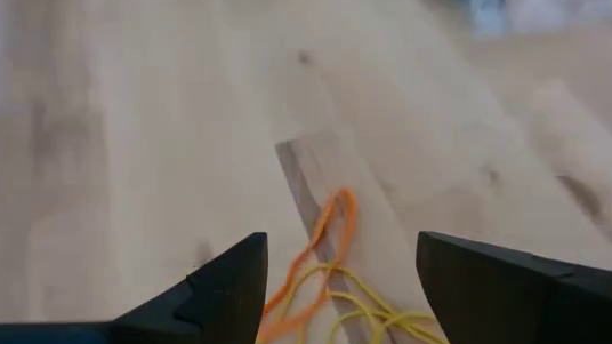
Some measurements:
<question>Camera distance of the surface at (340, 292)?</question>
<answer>The depth is 16.3 centimeters.</answer>
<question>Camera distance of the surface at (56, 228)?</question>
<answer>The depth is 18.7 centimeters.</answer>
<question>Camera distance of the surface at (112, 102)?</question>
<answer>The depth is 23.0 centimeters.</answer>
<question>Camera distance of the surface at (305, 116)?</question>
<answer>The depth is 21.6 centimeters.</answer>
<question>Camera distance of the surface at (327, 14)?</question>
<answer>The depth is 26.2 centimeters.</answer>
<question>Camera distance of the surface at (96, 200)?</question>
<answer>The depth is 19.4 centimeters.</answer>
